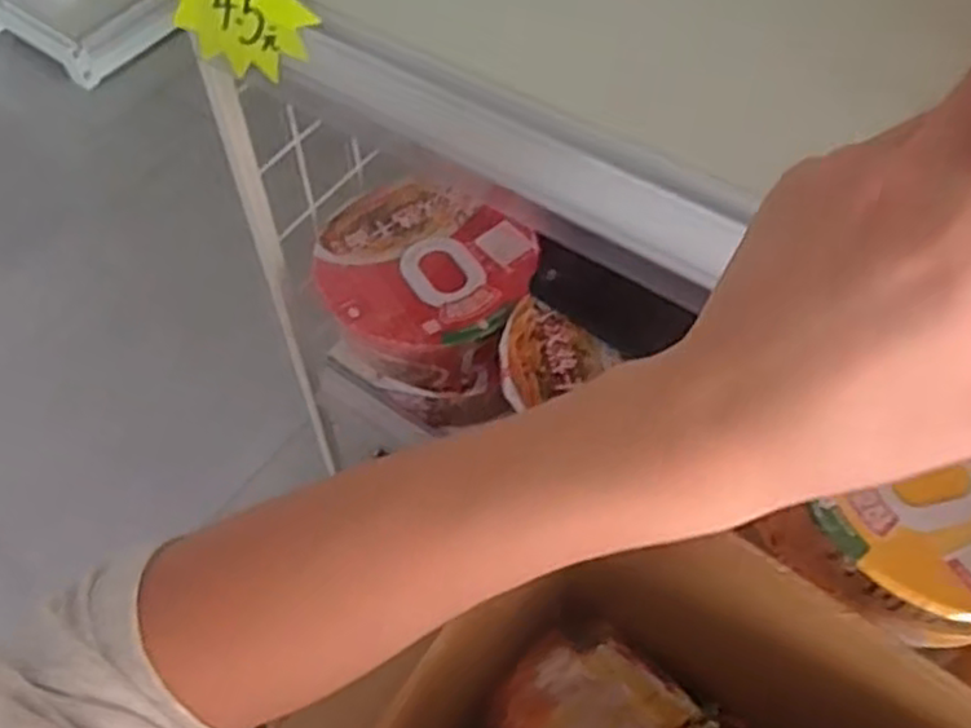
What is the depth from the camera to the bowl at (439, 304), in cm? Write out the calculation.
Opposite edges: (433, 183), (433, 427)
Physical size parallel to the image plane ≈ 18.7 cm
Apparent size = 427 − 183 = 244 px
Focal length ≈ 850 px
Depth = focal length × physical size / apparent size = 850 × 18.7 / 244 = 65.1 cm
